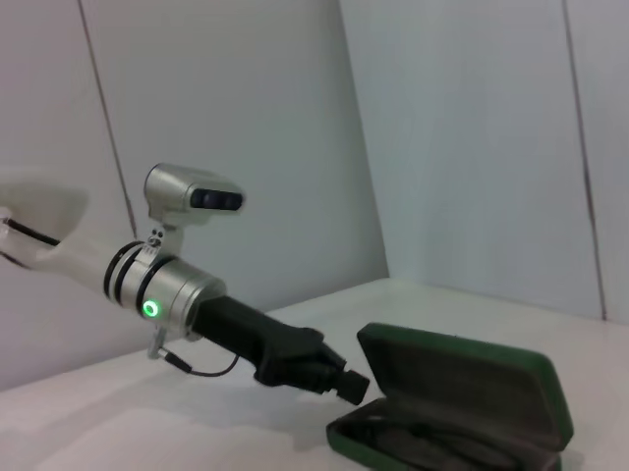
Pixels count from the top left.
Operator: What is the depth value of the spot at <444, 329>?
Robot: The spot at <444, 329> sits about 26.4 inches away.
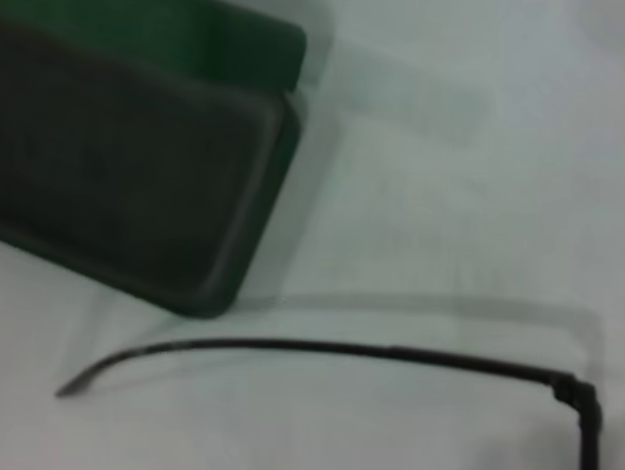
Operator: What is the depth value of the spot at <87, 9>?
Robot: The spot at <87, 9> sits about 8.2 inches away.
